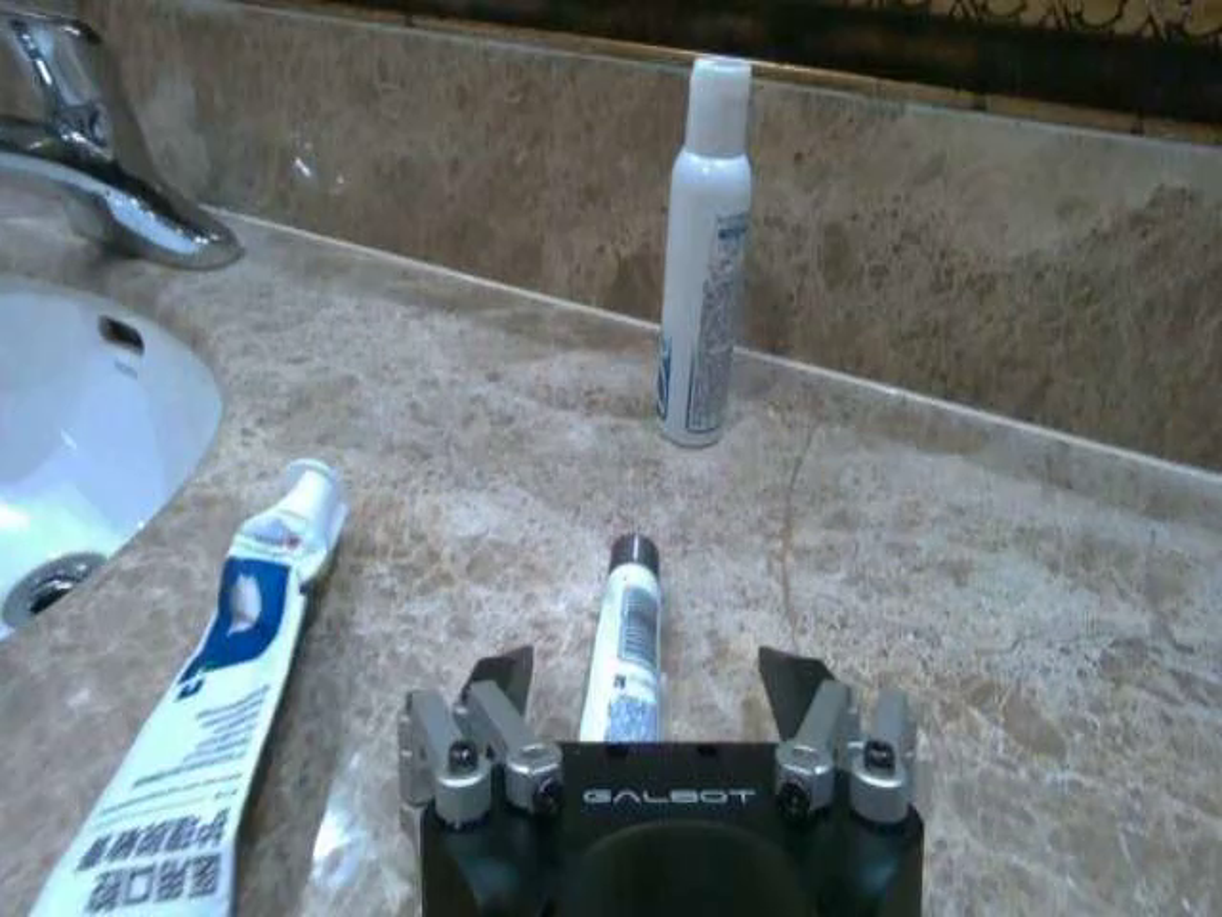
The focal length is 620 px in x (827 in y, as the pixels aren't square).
What width must the gripper clear to close on the tiny bottle? Measure in cm.
=> It measures about 3.7 centimetres.
What's farther from the viewpoint: the slim tube located at (625, 640) or the tiny bottle?
=> I think the tiny bottle.
I need the actual distance from the tiny bottle to the slim tube located at (625, 640), not the on-screen one. Measure in cm.
=> Roughly 14.2 centimetres in a straight line.
